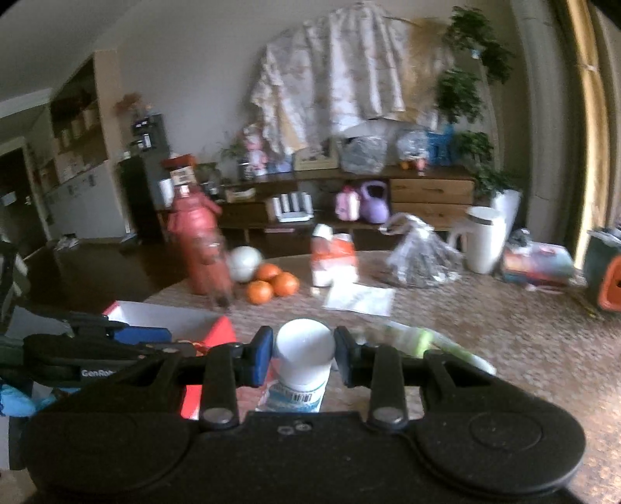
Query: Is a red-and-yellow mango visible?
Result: Nope.
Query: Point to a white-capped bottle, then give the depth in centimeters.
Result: <305, 355>, 12.8cm
